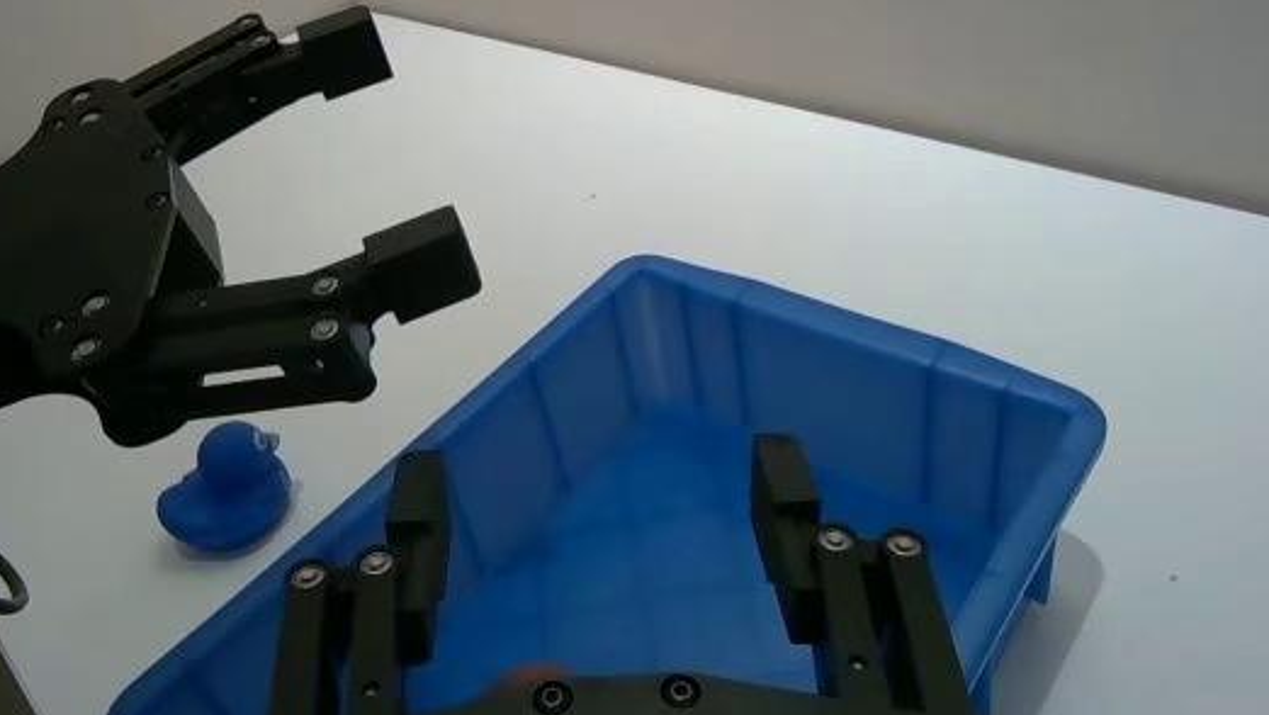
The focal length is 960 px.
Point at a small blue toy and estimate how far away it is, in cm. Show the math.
Location: (227, 494)
Endpoints: (189, 551), (273, 438)
Size in the image = √((273 − 189)² + (551 − 438)²) = 141 px
Actual size ≈ 5.4 cm
Depth = focal length × actual size / size in the image = 960 × 5.4 / 141 = 36.8 cm
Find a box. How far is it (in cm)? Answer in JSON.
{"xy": [866, 353], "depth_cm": 31.8}
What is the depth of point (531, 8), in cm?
73.1
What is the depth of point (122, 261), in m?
0.178
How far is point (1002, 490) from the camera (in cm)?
30.6
